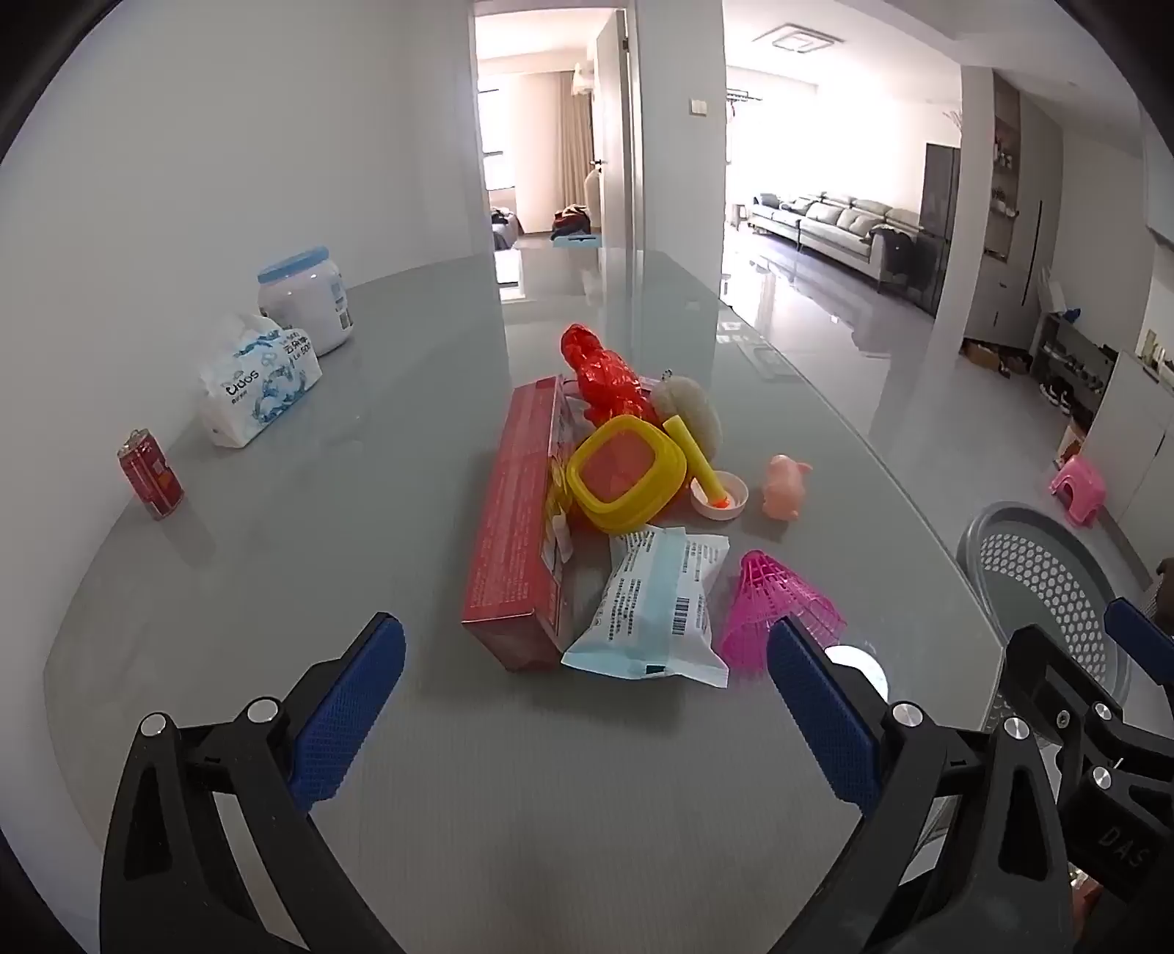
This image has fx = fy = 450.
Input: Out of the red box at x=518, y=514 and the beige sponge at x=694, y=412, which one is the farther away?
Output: I think the beige sponge.
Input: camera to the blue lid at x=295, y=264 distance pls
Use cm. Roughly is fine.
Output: That's 49 centimeters.
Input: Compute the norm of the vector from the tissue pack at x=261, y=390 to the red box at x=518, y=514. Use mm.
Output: My estimate is 400 millimeters.
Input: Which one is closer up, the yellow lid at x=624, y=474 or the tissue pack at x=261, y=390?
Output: The yellow lid sits closer.
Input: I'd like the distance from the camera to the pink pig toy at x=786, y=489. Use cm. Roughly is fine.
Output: Somewhere near 27 centimeters.
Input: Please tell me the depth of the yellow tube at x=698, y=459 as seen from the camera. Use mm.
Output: I'd estimate 283 millimeters.
